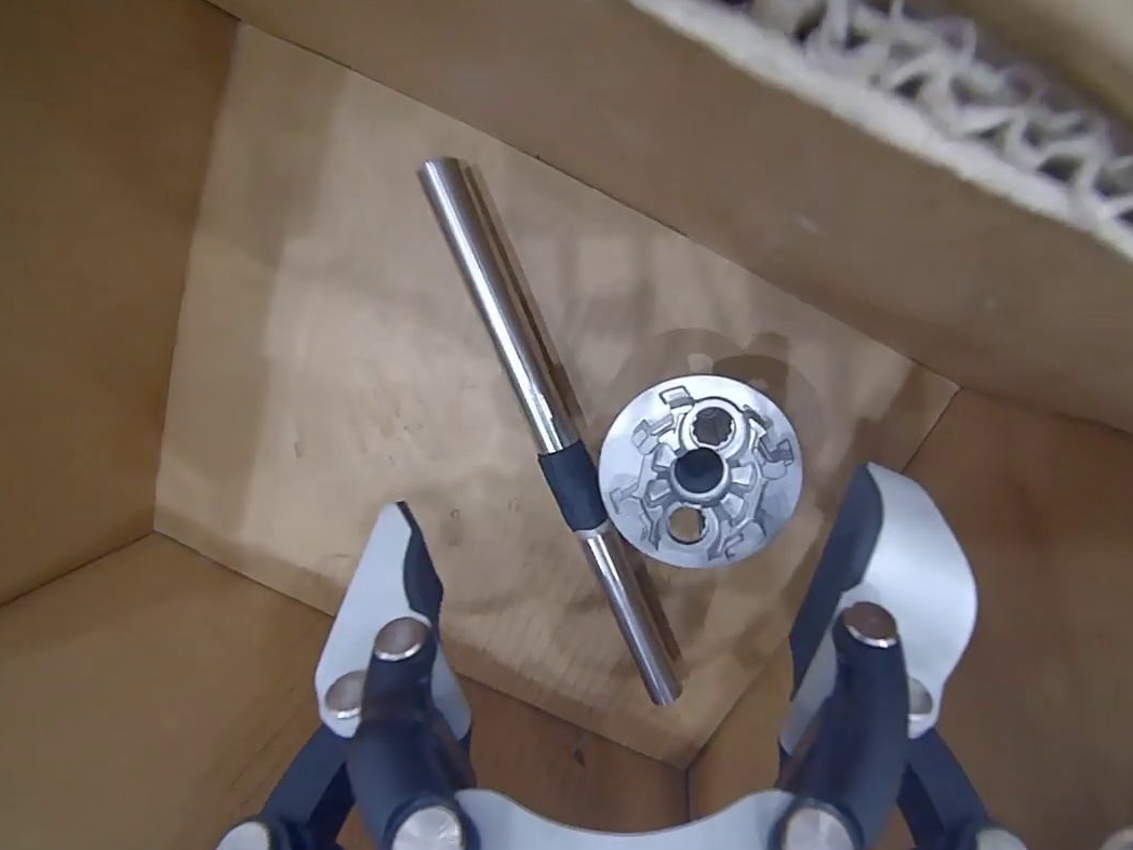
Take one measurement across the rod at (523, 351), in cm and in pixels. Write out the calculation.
True size: about 23.0 cm
Opposite edges: (441, 157), (673, 702)
Size in the image = sqrt((673 - 441)^2 + (702 - 157)^2) = 592 px
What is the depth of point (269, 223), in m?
0.194
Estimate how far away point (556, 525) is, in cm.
23.1
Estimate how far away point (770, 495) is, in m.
0.156
